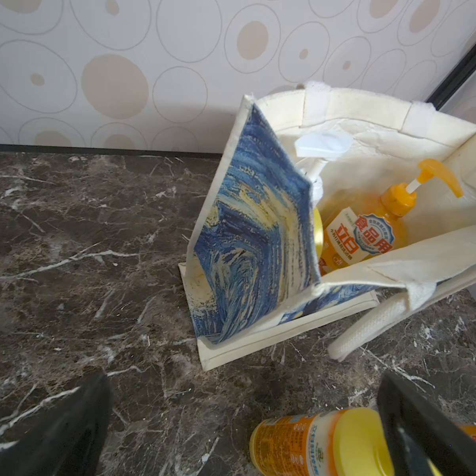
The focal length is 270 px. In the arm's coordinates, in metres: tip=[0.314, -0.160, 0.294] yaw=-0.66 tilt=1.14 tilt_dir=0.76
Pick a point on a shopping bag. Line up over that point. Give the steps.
Shopping bag: pixel (253, 230)
Going straight down, the gripper lands at: (167, 433)
Error right in the image ≈ 0.034 m
Error up in the image ≈ 0.135 m
Image right, in the arm's axes = (cos(yaw), sin(yaw)) = (cos(-0.66), sin(-0.66)) = (0.790, -0.613)
Image up, in the arm's axes = (-sin(yaw), cos(yaw)) = (0.613, 0.790)
Move = error right * image right + error up * image up = 0.034 * (0.790, -0.613) + 0.135 * (0.613, 0.790) = (0.110, 0.086) m
New position = tip + move = (0.314, -0.160) + (0.110, 0.086) = (0.424, -0.074) m
Length of the move = sqrt(0.110^2 + 0.086^2) = 0.140 m
Already lined up (within 0.02 m)? 0.140 >= 0.02, so no
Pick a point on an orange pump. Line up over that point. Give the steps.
Orange pump: pixel (365, 235)
Going straight down, the gripper lands at: (167, 433)
Error right in the image ≈ 0.199 m
Error up in the image ≈ 0.191 m
Image right, in the arm's axes = (cos(yaw), sin(yaw)) = (cos(-0.66), sin(-0.66)) = (0.790, -0.613)
Image up, in the arm's axes = (-sin(yaw), cos(yaw)) = (0.613, 0.790)
Move = error right * image right + error up * image up = 0.199 * (0.790, -0.613) + 0.191 * (0.613, 0.790) = (0.274, 0.029) m
New position = tip + move = (0.314, -0.160) + (0.274, 0.029) = (0.588, -0.131) m
Length of the move = sqrt(0.274^2 + 0.029^2) = 0.276 m
Already lined up (within 0.02 m)? 0.276 >= 0.02, so no
